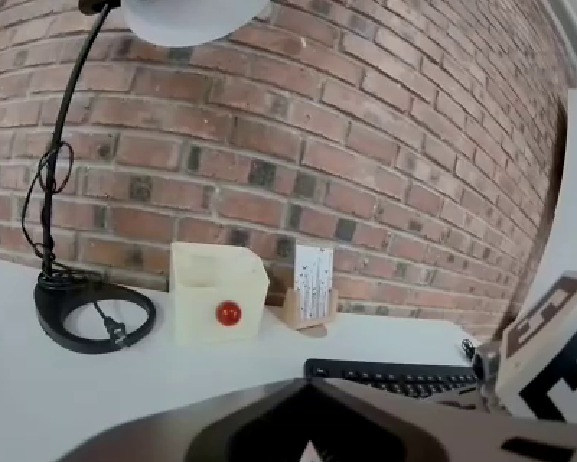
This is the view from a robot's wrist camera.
Query: Given the surface at (231, 354) and the surface at (417, 311), return the one farther from the camera.
Result: the surface at (417, 311)
Query: Given the surface at (156, 145) and the surface at (359, 305), return the one farther from the camera.
Result: the surface at (359, 305)
Query: Given the surface at (222, 290) and the surface at (339, 221), return the one farther from the camera.
Result: the surface at (339, 221)
Query: Find the distance between the surface at (198, 448) and the camera.
Result: 4.0 cm
Query: Straight-line distance, the surface at (339, 221) to the surface at (359, 305)?
Result: 20.3 cm
